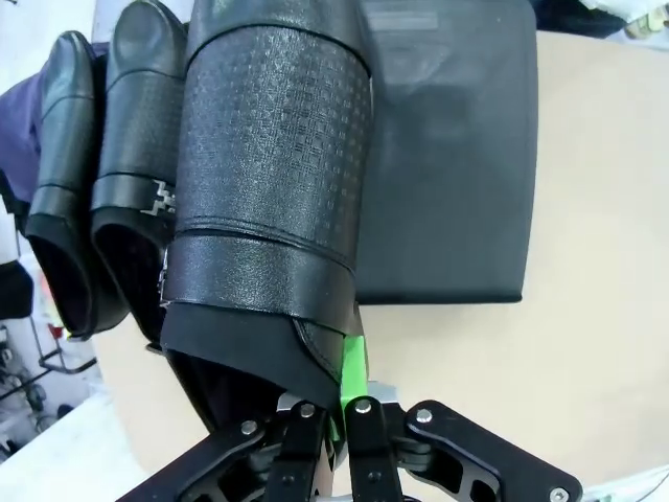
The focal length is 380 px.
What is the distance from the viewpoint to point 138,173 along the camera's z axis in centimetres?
22.2

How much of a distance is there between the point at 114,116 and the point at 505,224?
304 millimetres

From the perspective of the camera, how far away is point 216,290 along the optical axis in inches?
3.95

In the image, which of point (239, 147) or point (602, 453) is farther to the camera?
point (602, 453)

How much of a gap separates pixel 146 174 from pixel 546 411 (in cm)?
47.3

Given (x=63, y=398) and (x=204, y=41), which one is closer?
(x=204, y=41)

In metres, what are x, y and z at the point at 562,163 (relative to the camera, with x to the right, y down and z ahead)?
(0.228, -0.094, 0.328)

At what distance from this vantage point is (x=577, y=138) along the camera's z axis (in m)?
0.320

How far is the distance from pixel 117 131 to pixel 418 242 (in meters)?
0.239

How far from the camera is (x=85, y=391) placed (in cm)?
167.9

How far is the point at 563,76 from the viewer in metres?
0.308

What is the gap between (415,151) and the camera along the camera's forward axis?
26.4cm

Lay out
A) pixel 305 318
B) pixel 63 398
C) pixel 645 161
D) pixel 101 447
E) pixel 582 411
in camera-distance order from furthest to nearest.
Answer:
pixel 63 398
pixel 101 447
pixel 582 411
pixel 645 161
pixel 305 318

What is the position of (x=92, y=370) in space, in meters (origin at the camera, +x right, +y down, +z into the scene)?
(-1.260, 0.585, 1.619)

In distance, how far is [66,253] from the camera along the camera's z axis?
9.63 inches

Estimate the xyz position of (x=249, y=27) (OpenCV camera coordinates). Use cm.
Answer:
(-2.9, -7.7, 10.9)

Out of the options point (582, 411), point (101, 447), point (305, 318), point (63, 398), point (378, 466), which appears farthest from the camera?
point (63, 398)

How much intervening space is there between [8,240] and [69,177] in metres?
1.789

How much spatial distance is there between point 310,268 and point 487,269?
22.8 centimetres

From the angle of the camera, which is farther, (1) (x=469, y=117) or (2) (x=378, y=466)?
(1) (x=469, y=117)

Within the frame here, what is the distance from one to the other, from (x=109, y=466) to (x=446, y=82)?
160.2 centimetres

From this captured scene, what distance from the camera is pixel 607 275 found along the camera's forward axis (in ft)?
1.117

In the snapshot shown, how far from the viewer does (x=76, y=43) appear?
0.230 metres
